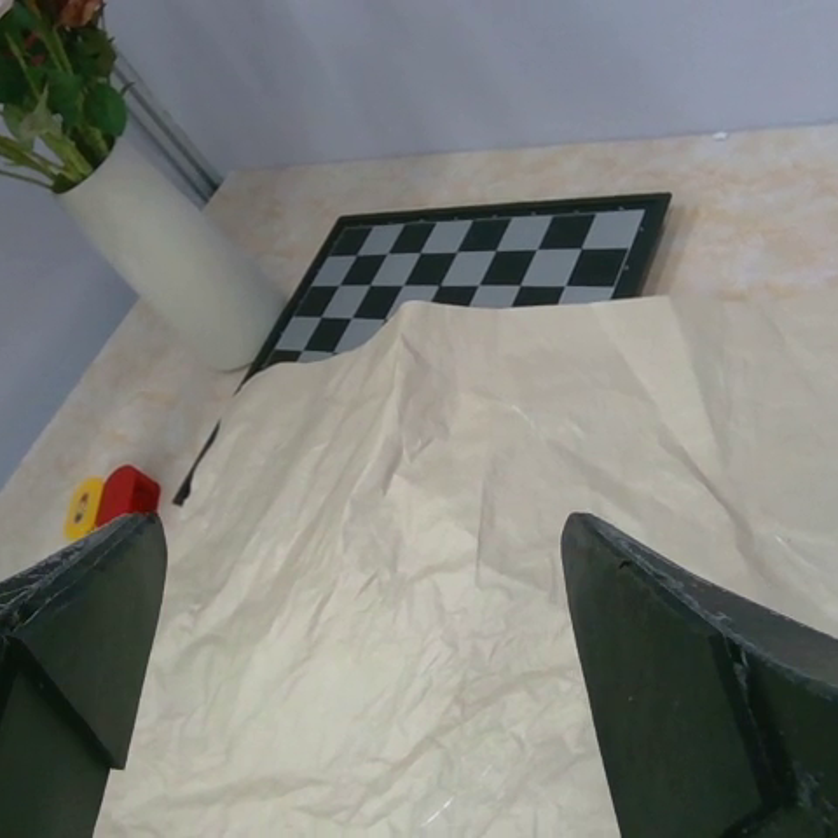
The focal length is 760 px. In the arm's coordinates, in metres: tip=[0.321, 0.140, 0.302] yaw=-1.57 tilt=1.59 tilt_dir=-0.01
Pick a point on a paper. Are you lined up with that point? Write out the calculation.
Paper: pixel (776, 435)
Where the gripper would land if lowered straight down: (663, 834)
Gap right in the picture ≈ 0.110 m
Gap up in the picture ≈ 0.185 m
Picture right, in the arm's axes = (cos(yaw), sin(yaw)) = (cos(-1.57), sin(-1.57)) = (0.001, -1.000)
Picture up, in the arm's axes = (-sin(yaw), cos(yaw)) = (1.000, 0.001)
Move = gap right × picture right + gap up × picture up = 0.110 × (0.001, -1.000) + 0.185 × (1.000, 0.001) = (0.185, -0.110) m
New position = tip + move = (0.321, 0.140) + (0.185, -0.110) = (0.506, 0.030) m
Length of the move = √(0.185² + (-0.110)²) = 0.215 m
Lined up (within 0.02 m)? 0.215 ≥ 0.02, so no
